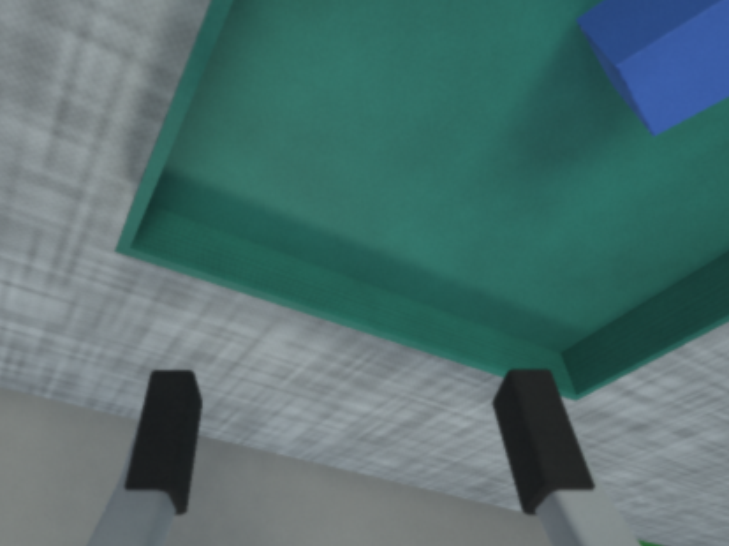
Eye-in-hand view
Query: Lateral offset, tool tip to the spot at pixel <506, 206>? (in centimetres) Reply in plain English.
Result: The sideways correction needed to align the end effector with the spot at pixel <506, 206> is 5.5 centimetres to the right.
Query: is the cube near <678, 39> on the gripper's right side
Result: yes
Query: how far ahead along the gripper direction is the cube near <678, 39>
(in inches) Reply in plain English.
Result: In the gripper's forward direction, the gap from the tips to the cube near <678, 39> measures 1.7 inches.
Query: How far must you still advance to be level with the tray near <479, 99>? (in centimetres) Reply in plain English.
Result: Along where the gripper points, the separation between its tips and the tray near <479, 99> is 6.7 centimetres.
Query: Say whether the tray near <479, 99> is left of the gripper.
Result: no
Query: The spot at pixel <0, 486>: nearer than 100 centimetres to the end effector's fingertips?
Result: yes
